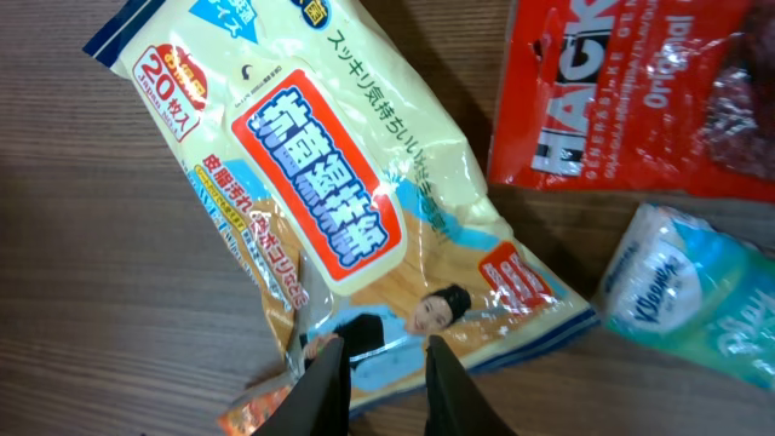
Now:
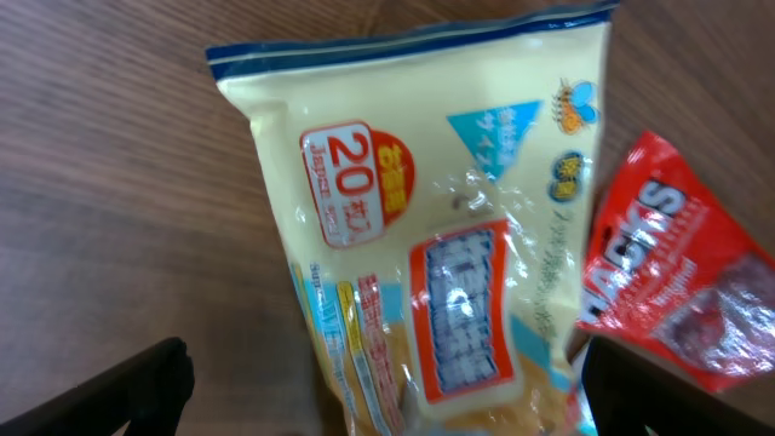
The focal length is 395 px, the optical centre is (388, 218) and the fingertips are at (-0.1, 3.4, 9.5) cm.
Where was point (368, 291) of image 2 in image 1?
[216, 169]
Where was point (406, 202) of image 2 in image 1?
[204, 88]
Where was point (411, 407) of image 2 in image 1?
[313, 280]
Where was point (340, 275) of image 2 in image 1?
[192, 161]
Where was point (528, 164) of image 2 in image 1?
[266, 8]
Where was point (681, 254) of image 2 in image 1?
[657, 15]
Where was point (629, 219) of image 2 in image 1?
[576, 16]
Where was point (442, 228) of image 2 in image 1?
[248, 100]
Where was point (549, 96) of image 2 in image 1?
out of view
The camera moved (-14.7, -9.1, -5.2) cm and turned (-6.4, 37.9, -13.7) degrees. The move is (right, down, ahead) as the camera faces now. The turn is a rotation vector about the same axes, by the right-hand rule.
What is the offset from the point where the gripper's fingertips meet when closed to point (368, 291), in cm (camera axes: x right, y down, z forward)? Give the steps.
Same point in image 1: (216, 169)
Lens distortion: small
With the camera's turn undone = (216, 169) rotated by (6.4, -37.9, 13.7) degrees = (-303, -74)
Disparity in x = -303 - 368 = -671 px
Pixels from centre = -303 - 388 = -691 px
Depth = (focal length × move right - pixels from centre × move ahead) / disparity = (395 × (-14.7) - (-691) × (-5.2)) / (-671) = (-5806.5 - 3593.2) / (-671) = -9399.7 / (-671) = 14.0 cm
Right of the camera = (x - centre x) × depth / focal length = (368 - 388) × 14.0 / 395 = -0.7 cm
Down from the camera = (y - centre y) × depth / focal length = (291 - 218) × 14.0 / 395 = 2.6 cm
From the fingertips = (right, down, depth) - fingertips = (-0.7, 2.6, 14.0) - (-0.1, 3.4, 9.5) = (-0.6, -0.8, 4.5) cm
Between the fingers? no
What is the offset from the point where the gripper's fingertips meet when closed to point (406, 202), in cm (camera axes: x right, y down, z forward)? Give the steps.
Same point in image 1: (204, 88)
Lens distortion: small
With the camera's turn undone = (204, 88) rotated by (6.4, -37.9, 13.7) degrees = (-314, -254)
Disparity in x = -314 - 406 = -720 px
Pixels from centre = -314 - 388 = -702 px
Depth = (focal length × move right - pixels from centre × move ahead) / disparity = (395 × (-14.7) - (-702) × (-5.2)) / (-720) = (-5806.5 - 3650.4) / (-720) = -9456.9 / (-720) = 13.1 cm
Right of the camera = (x - centre x) × depth / focal length = (406 - 388) × 13.1 / 395 = 0.6 cm
Down from the camera = (y - centre y) × depth / focal length = (202 - 218) × 13.1 / 395 = -0.5 cm
From the fingertips = (right, down, depth) - fingertips = (0.6, -0.5, 13.1) - (-0.1, 3.4, 9.5) = (0.7, -3.9, 3.6) cm
Between the fingers? no
